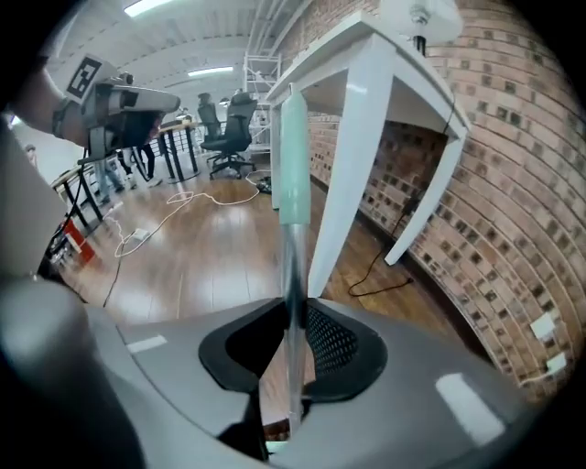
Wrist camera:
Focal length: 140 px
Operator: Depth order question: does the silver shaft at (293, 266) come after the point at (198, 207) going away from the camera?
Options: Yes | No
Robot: No
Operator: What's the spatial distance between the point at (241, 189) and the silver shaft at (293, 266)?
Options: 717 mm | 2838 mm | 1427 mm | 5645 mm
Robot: 1427 mm
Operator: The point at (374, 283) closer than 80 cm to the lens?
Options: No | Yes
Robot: Yes
